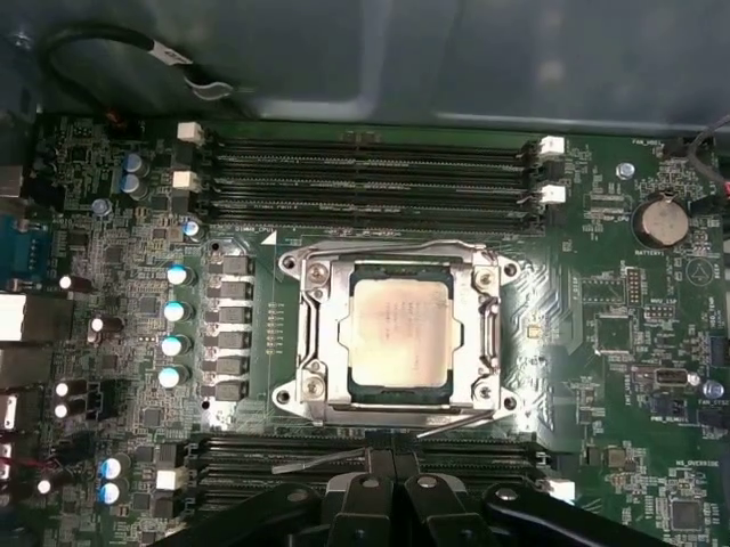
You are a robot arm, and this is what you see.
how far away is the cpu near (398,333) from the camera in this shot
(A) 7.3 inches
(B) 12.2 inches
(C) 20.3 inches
A

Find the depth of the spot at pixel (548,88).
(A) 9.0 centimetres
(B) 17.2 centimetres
B

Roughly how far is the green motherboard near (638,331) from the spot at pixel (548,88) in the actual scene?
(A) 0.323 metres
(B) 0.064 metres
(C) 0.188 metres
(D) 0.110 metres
D

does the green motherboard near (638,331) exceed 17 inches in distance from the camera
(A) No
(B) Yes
A

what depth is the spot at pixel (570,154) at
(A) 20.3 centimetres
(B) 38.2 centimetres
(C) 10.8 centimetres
A

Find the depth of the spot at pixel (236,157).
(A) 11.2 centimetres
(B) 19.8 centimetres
B

